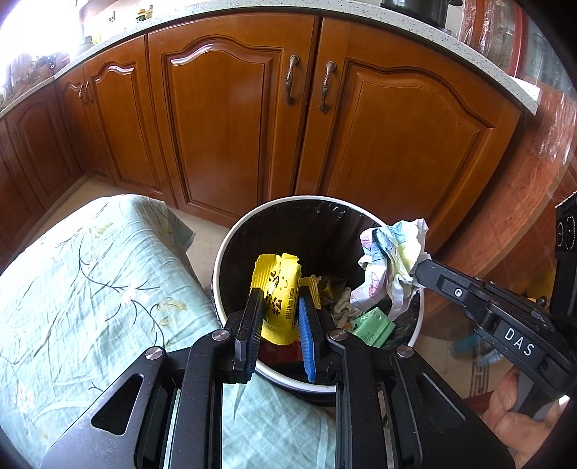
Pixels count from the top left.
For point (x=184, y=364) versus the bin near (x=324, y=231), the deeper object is the bin near (x=324, y=231).
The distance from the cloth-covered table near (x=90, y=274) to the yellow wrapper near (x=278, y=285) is 23 centimeters.
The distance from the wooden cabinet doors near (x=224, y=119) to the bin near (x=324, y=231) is 40 centimeters.
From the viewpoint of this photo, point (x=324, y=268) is 30 centimeters away.
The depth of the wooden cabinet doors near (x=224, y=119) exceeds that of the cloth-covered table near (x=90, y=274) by 29 centimeters.
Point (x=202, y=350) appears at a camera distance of 7 centimeters.
